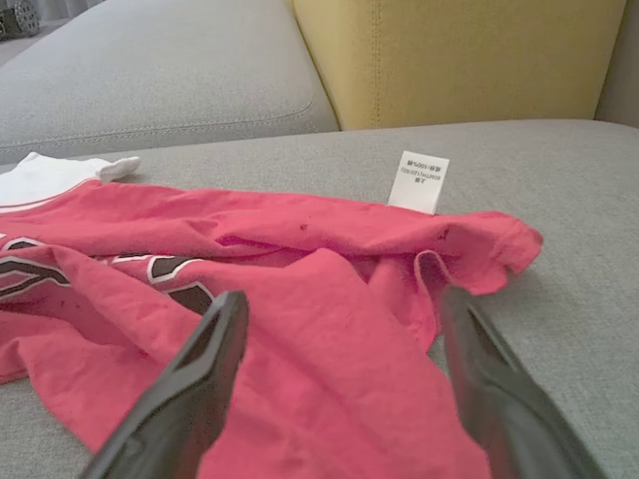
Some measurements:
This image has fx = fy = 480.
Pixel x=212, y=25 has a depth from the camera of 891 millimeters.
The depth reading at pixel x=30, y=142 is 584 millimeters.
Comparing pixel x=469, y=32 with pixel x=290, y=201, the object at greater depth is pixel x=469, y=32.
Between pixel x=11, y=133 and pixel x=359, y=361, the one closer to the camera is pixel x=359, y=361.
